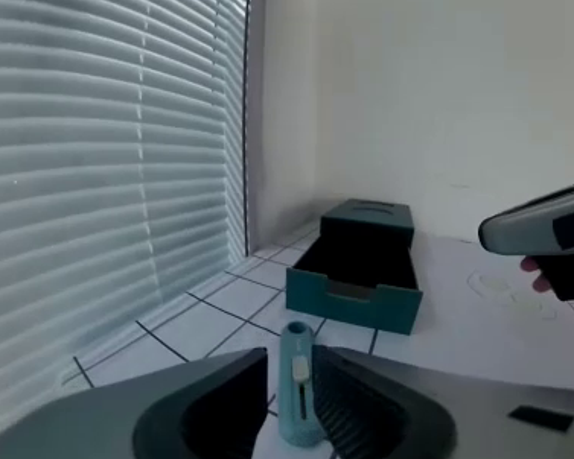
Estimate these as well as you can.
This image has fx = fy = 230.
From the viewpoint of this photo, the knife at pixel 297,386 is 0.129 metres away.
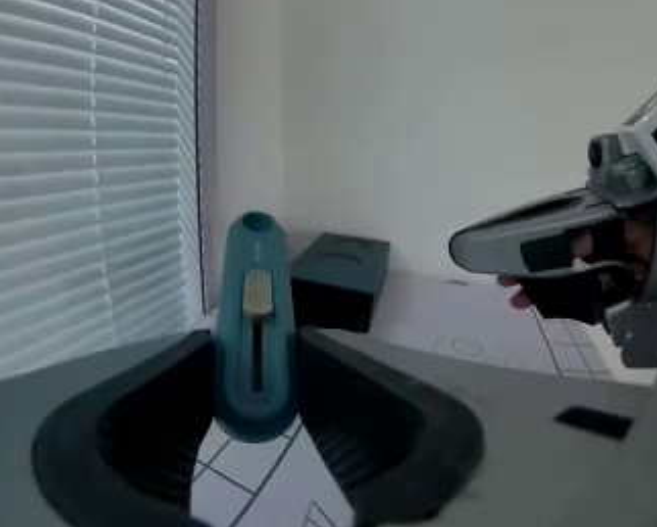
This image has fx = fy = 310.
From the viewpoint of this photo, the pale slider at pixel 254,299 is 0.118 metres away.
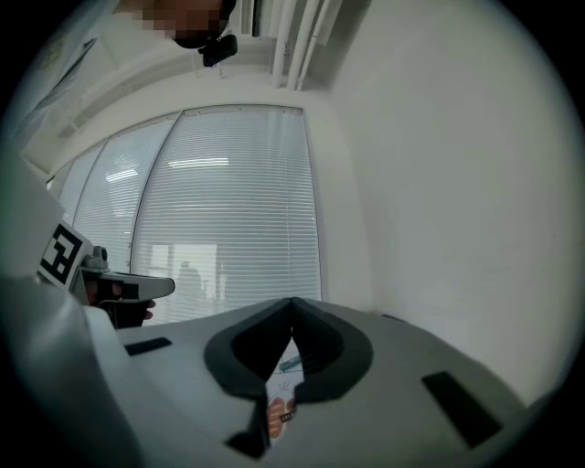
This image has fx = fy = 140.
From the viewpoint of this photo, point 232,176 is 0.710 metres away.
